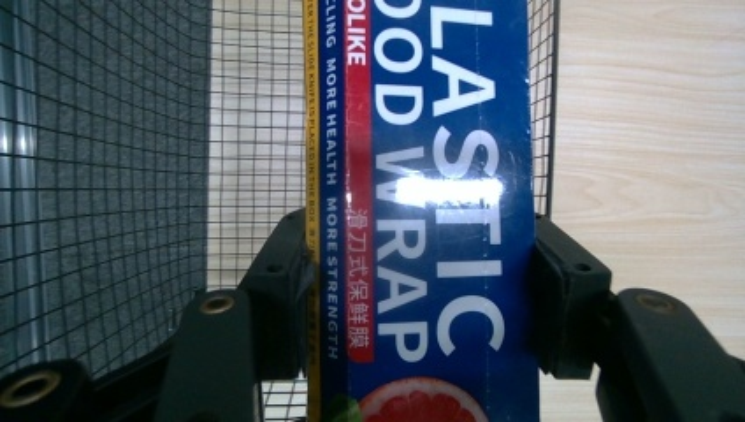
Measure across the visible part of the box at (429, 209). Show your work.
Actual span ≈ 4.9 cm
Edges: (309, 211), (532, 208)
Apparent span = √((532 - 309)² + (211 - 208)²) = 223 px
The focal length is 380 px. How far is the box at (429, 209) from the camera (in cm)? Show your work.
Distance = focal length × actual span / apparent span = 380 × 4.9 / 223 = 8.3 cm
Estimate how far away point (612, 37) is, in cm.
36.1
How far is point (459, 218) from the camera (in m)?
0.081
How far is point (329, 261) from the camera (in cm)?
7.8
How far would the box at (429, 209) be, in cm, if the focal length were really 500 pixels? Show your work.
Distance = focal length × actual span / apparent span = 500 × 4.9 / 223 = 11.0 cm
